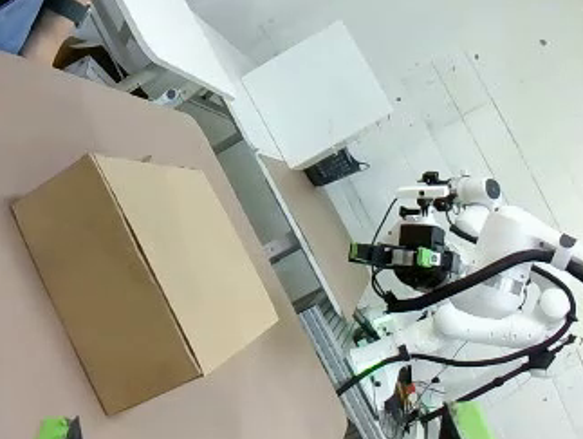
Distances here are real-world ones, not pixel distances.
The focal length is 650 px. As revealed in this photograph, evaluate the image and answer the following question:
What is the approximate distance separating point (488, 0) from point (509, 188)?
0.977m

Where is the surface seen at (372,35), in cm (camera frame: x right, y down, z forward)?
(43.5, -95.3, 330.1)

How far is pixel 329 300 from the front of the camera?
2.181 metres

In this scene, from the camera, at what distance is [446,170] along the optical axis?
3291 millimetres

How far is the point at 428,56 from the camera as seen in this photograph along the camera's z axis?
326.4 centimetres

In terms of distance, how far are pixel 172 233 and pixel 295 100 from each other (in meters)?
1.840

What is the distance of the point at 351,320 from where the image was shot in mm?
2234

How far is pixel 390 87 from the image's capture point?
3.310m

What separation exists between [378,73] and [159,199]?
9.613 ft

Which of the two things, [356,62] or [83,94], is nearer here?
[83,94]

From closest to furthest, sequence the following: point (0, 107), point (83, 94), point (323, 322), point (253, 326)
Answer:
point (0, 107) → point (253, 326) → point (83, 94) → point (323, 322)

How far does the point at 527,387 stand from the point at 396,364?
5.134 feet

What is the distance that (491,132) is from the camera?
3.245 m

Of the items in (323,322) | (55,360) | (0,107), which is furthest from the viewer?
(323,322)

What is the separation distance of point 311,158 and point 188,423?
182.6 centimetres

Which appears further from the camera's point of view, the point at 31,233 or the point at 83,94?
the point at 83,94

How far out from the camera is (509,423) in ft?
11.067

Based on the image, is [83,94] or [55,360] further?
[83,94]

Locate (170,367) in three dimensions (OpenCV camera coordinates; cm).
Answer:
(-8.4, 10.4, 44.6)

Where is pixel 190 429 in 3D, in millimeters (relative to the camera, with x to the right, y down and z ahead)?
(-88, 188, 560)

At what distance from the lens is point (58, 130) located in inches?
23.72

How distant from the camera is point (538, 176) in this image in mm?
3223

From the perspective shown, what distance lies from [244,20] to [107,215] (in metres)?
3.007
